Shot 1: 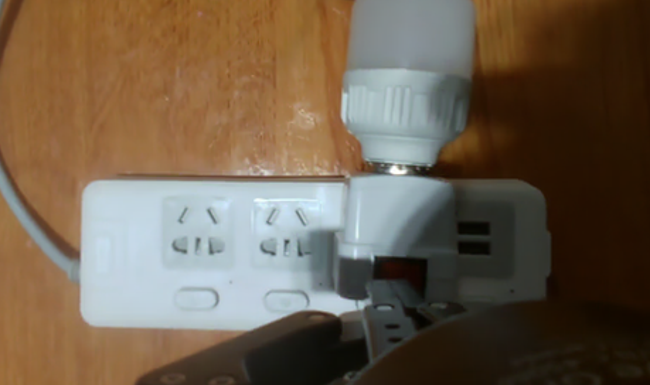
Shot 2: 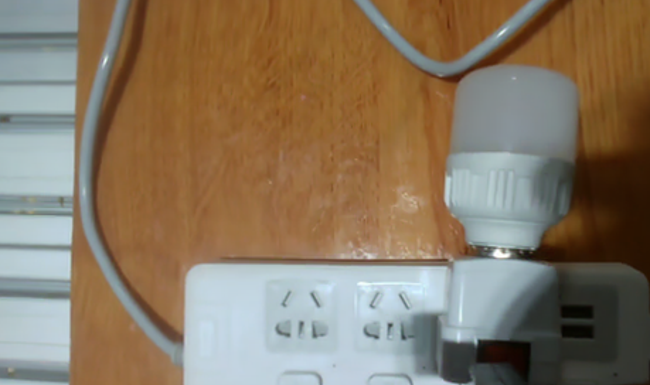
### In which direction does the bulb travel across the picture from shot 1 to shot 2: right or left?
right

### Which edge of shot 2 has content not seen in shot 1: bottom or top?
top

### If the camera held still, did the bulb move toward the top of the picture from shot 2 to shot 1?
yes

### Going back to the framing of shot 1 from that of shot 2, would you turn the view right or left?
right

